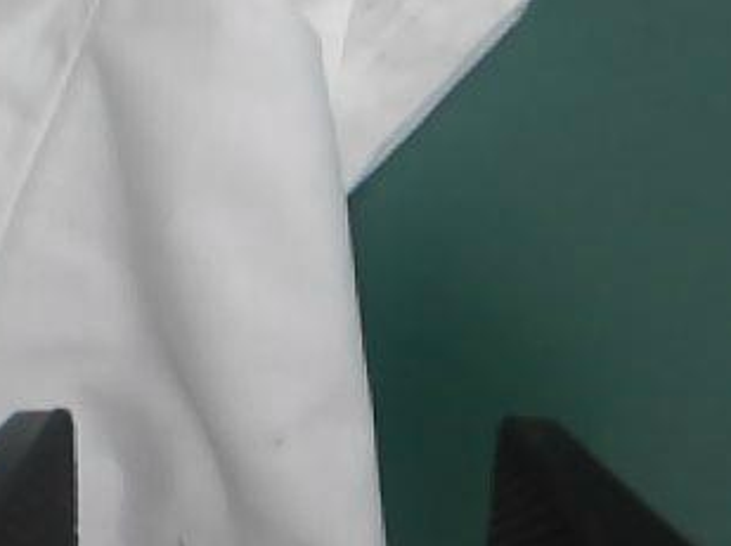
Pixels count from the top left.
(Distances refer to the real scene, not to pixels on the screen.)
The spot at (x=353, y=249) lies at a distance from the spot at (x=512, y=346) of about 4 cm.
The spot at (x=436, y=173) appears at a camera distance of 25 cm.
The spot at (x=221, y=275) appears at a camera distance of 25 cm.
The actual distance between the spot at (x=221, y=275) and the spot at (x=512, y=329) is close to 6 cm.
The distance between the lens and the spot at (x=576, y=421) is 25 cm.
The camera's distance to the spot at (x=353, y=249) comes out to 25 cm.
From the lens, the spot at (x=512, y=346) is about 25 cm away.
